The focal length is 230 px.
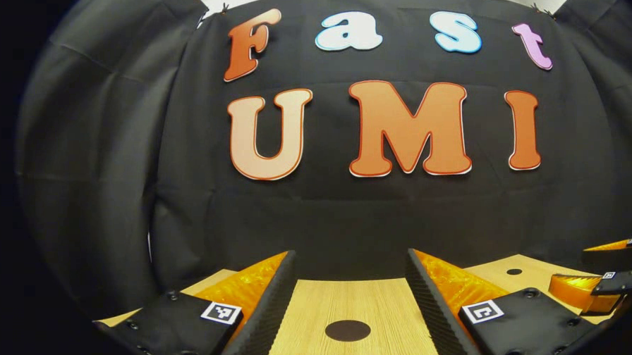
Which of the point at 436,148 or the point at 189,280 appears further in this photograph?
the point at 189,280

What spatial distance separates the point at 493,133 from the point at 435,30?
47.3cm

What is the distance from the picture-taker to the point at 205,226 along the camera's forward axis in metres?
0.755

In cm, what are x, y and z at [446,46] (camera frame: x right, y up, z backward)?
(43.1, 51.0, -55.4)

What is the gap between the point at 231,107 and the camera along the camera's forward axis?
2.320 ft

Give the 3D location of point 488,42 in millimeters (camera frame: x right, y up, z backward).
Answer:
(601, 549, -487)

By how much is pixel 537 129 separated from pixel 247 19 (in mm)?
1233

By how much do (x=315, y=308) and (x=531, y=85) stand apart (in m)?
1.077

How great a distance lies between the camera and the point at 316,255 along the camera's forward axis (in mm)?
661

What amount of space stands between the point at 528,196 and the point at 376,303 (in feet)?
2.058

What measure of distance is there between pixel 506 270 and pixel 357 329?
51.2 cm

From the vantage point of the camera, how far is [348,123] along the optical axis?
0.627 meters

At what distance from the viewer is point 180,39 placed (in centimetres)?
74.5

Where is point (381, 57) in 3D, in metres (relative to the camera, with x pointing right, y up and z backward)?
(0.197, 0.436, -0.604)

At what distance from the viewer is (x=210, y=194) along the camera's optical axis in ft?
2.472

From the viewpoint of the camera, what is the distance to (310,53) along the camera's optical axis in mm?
641

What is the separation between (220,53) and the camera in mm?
741

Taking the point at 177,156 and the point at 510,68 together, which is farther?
the point at 177,156

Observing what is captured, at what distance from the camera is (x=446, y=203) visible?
1.918 feet

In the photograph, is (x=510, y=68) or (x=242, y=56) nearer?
(x=510, y=68)

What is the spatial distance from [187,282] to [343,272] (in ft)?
2.052
